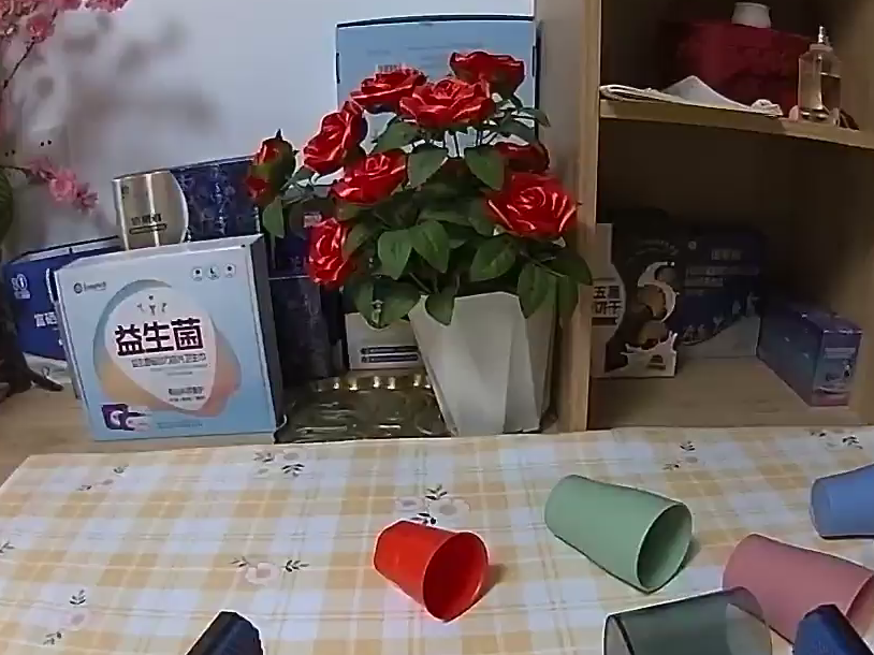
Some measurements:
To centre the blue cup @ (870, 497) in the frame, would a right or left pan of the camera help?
Right.
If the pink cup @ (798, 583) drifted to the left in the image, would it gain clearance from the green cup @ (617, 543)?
No.
